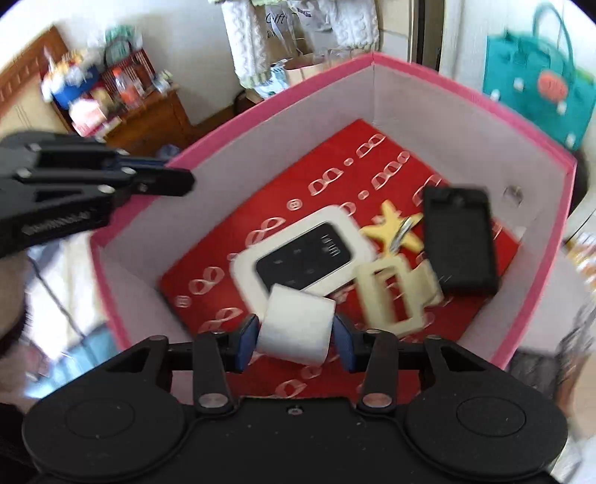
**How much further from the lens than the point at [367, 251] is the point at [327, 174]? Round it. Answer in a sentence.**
How much farther the point at [327, 174] is than the point at [367, 251] from the camera: 4 cm.

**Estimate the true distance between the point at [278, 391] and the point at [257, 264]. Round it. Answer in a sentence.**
Taking depth into account, the point at [278, 391] and the point at [257, 264] are 9 cm apart.

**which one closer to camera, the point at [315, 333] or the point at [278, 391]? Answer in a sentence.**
Checking the point at [315, 333] against the point at [278, 391], the one with less depth is the point at [315, 333].

